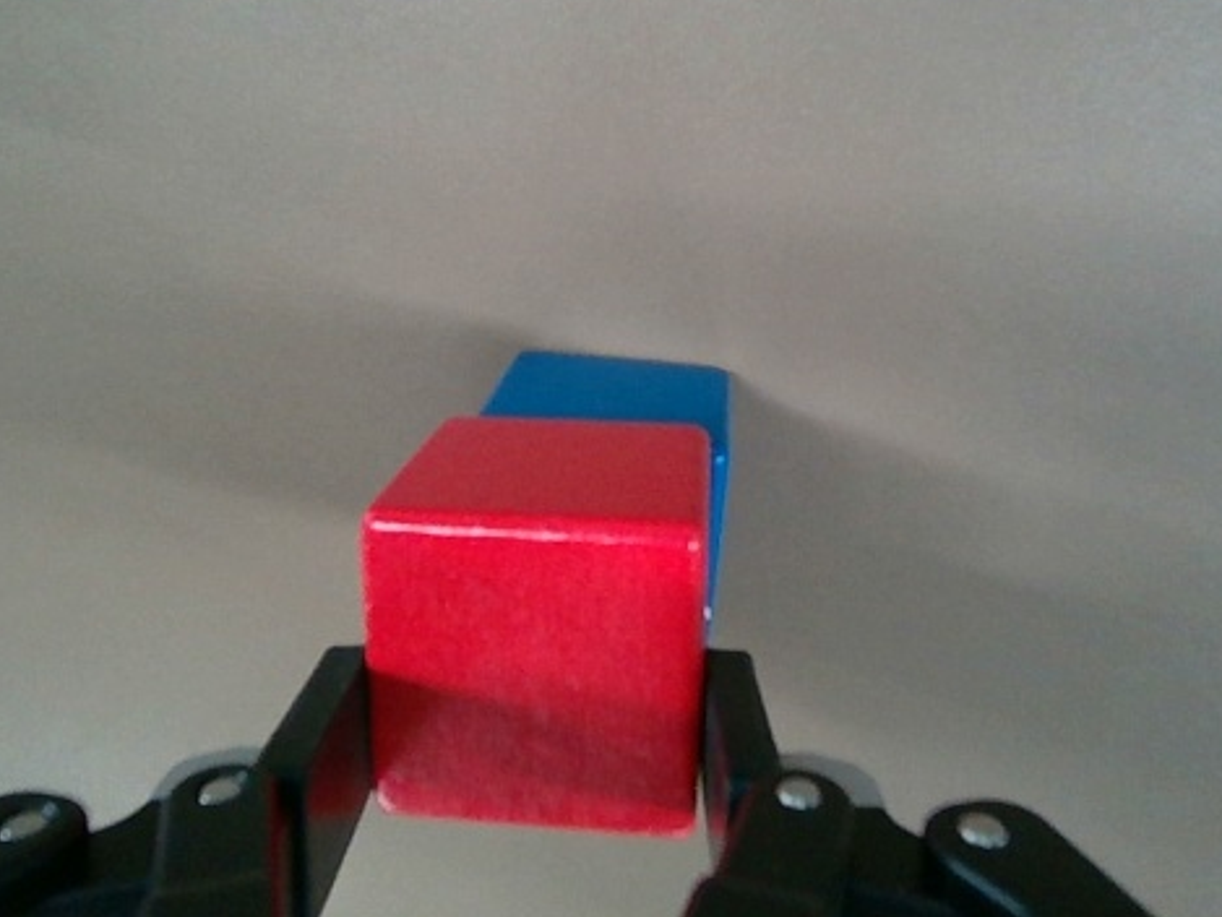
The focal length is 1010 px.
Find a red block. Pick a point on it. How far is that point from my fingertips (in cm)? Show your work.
Where the fingertips would meet: at (544, 707), depth ≈ 16.4 cm
Red block: at (535, 626), depth ≈ 14.6 cm
Forward = object depth - fingertip depth = 14.6 - 16.4 = -1.8 cm
Right of the fingertips ≈ 0.0 cm
Down from the fingertips ≈ -1.8 cm
Distance = sqrt(forward^2 + right^2 + down^2) = sqrt((-1.8)^2 + 0.0^2 + (-1.8)^2) = 2.5 cm
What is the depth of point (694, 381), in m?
0.226
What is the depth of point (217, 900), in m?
0.093
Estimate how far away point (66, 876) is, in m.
0.105
